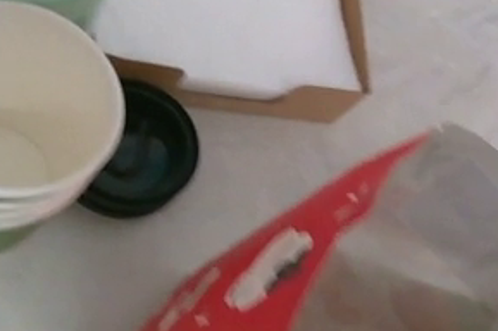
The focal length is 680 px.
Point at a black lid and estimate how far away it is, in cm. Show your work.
Position in the image: (152, 164)
Opposite edges: (125, 217), (169, 96)
Span in pixels = √((169 - 125)² + (217 - 96)²) = 129 px
True span ≈ 8.6 cm
Distance from the camera = focal length · true span / span in pixels = 680 · 8.6 / 129 = 45.3 cm
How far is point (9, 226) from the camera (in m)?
0.30
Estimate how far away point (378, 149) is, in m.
0.57
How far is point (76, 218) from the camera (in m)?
0.42
